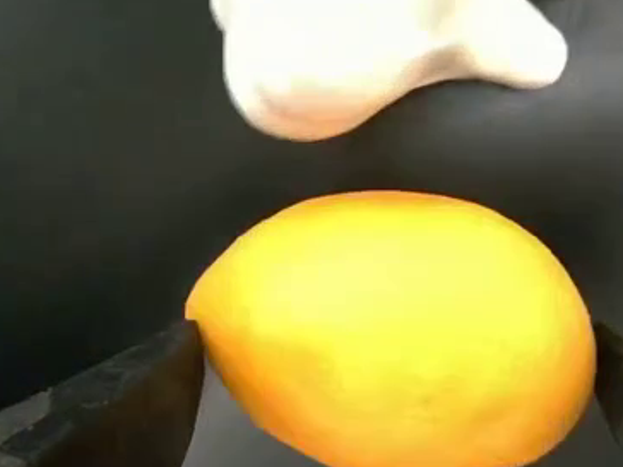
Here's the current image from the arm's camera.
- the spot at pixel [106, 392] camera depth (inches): 2.9
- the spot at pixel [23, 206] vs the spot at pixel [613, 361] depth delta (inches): 2.2
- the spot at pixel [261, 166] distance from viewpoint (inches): 5.4
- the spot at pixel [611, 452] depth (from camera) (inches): 5.5
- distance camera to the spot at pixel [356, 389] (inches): 3.6
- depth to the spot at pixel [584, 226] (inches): 5.0
